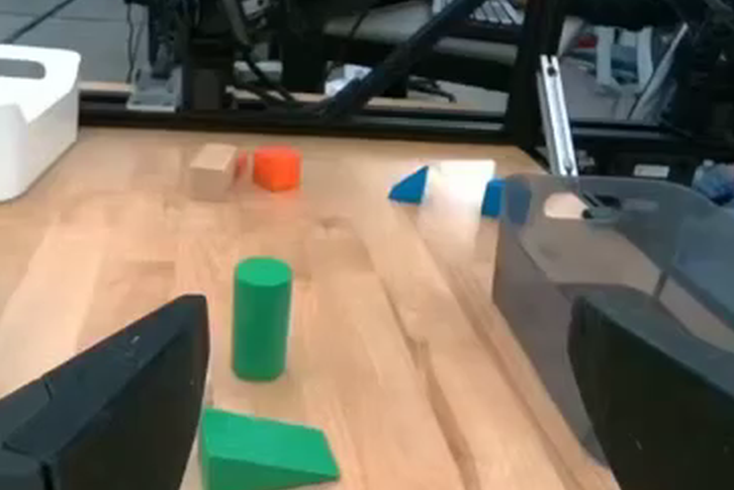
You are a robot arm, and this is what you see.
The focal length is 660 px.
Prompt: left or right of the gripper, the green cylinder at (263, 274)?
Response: left

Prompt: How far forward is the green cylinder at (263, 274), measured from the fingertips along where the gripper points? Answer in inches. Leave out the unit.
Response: 8.0

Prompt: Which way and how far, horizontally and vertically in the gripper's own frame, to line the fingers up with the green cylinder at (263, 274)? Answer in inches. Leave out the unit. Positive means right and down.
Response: [-1.6, 3.2]

